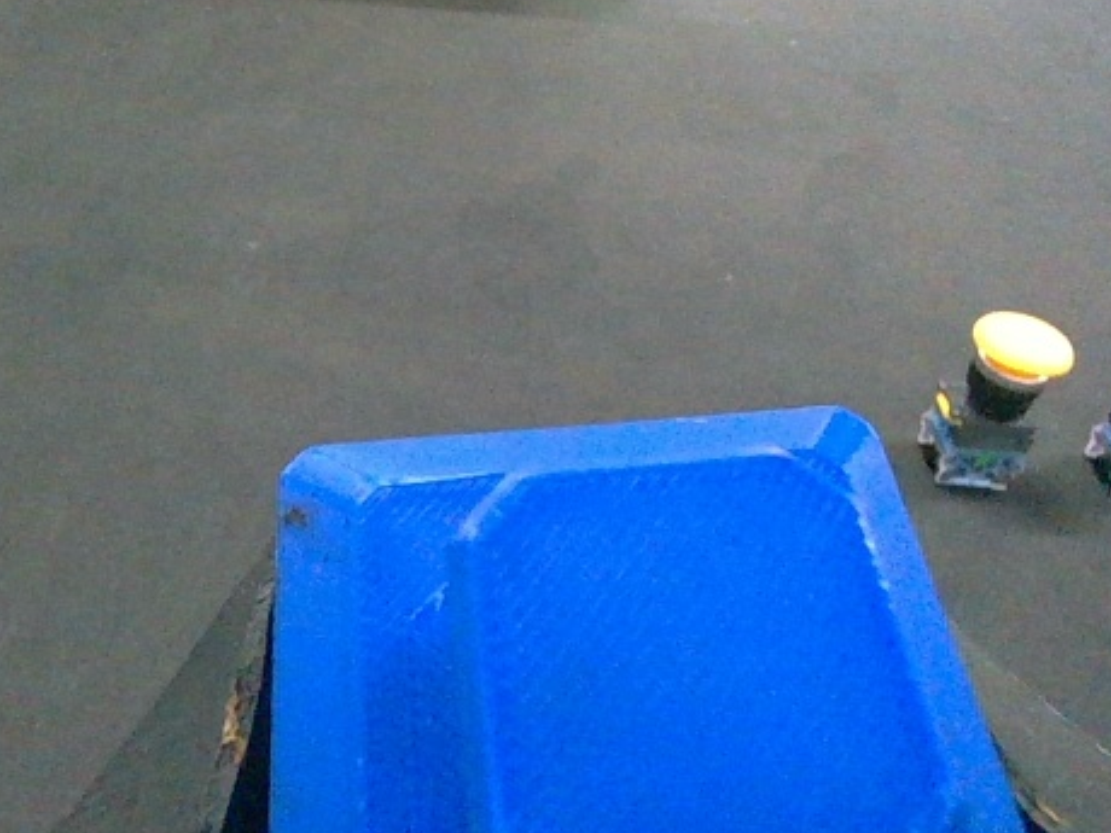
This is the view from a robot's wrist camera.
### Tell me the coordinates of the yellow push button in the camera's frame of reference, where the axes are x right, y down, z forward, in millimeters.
229, 5, 401

